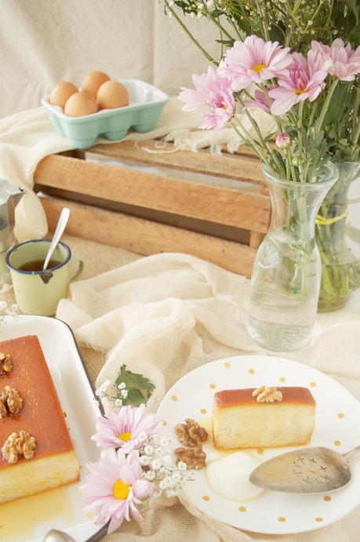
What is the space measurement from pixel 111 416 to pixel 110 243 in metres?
0.67

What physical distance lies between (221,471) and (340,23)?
0.63 meters

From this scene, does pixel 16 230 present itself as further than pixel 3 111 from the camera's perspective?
No

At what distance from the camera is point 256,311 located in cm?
108

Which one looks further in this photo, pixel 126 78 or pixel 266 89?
pixel 126 78

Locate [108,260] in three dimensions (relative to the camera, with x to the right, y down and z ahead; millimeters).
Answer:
(-152, -22, 1348)

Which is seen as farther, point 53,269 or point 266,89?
point 53,269

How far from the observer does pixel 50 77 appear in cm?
183

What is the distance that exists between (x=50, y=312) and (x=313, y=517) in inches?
24.3

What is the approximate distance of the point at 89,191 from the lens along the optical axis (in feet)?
4.41

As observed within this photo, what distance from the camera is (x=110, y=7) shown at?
168 cm

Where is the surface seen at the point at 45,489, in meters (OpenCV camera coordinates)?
(-0.18, 0.29, 0.82)

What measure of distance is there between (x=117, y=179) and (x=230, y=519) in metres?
0.75

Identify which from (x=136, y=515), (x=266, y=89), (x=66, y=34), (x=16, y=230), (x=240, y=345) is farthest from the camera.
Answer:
(x=66, y=34)

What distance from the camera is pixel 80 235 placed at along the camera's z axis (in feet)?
4.68

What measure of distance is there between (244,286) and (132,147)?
41 cm

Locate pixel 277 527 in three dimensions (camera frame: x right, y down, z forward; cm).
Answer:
(12, 31, 76)

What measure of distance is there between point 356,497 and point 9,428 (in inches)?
17.7

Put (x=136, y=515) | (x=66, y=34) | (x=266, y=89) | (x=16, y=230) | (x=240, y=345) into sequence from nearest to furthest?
(x=136, y=515), (x=266, y=89), (x=240, y=345), (x=16, y=230), (x=66, y=34)

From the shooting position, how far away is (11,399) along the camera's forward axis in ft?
2.79

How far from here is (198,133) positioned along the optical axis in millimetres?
1418

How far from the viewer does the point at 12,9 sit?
1.71 meters

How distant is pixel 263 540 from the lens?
77 centimetres
